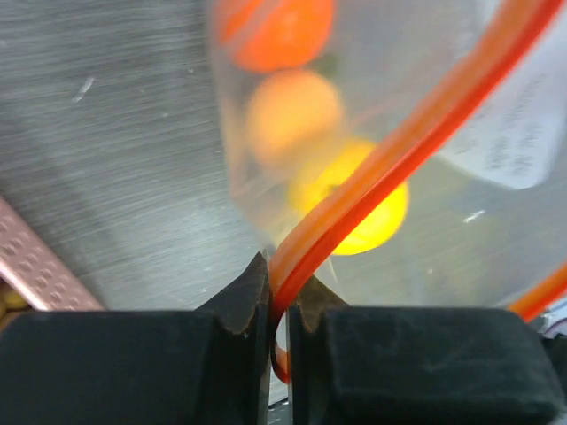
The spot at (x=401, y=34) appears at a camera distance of 34.5 centimetres.
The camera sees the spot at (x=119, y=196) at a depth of 29.6 centimetres.
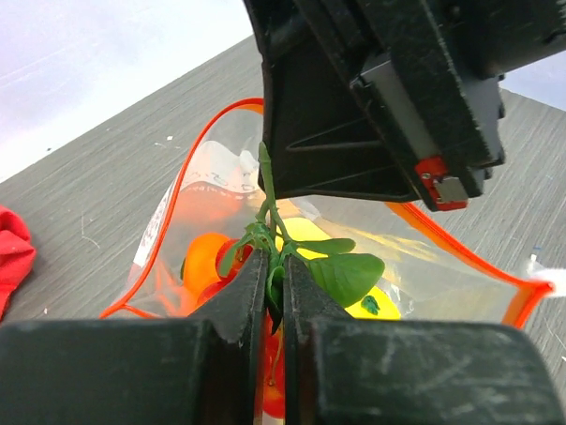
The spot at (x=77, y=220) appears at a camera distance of 42.4 centimetres.
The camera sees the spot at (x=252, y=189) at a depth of 45.7 centimetres.
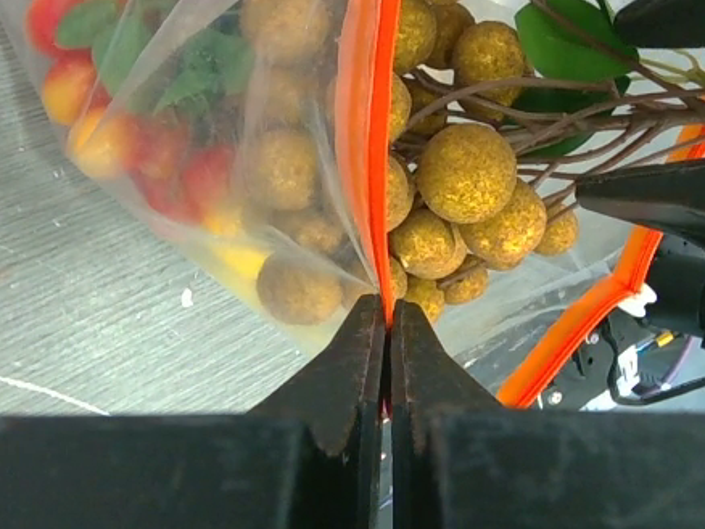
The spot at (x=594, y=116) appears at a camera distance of 17.8 centimetres.
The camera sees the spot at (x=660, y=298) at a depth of 48.0 centimetres.
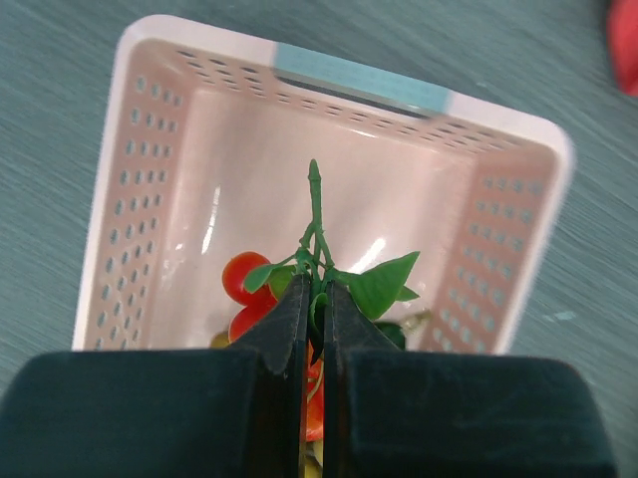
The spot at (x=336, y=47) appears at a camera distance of 24.4 centimetres.
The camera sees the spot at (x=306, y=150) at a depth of 25.3 centimetres.
